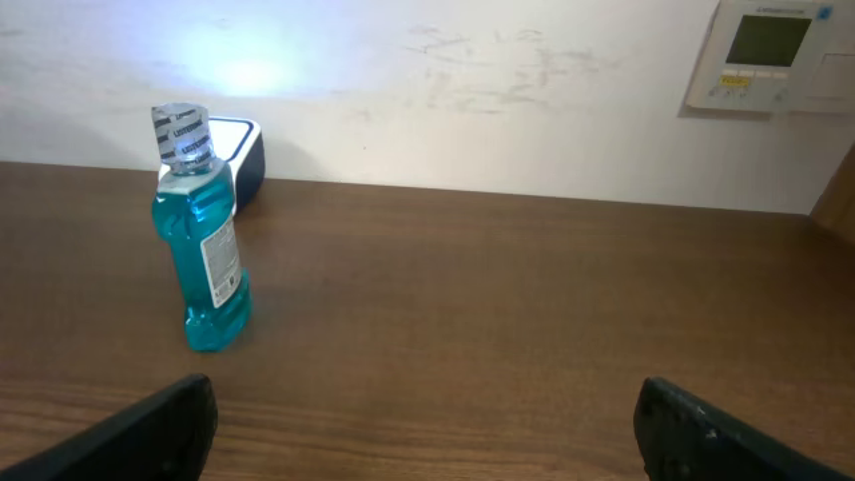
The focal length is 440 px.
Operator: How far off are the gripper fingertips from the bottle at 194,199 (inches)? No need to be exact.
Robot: 9 inches.
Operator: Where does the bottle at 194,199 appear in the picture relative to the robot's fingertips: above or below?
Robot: Above.
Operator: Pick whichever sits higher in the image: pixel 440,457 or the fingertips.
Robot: The fingertips.
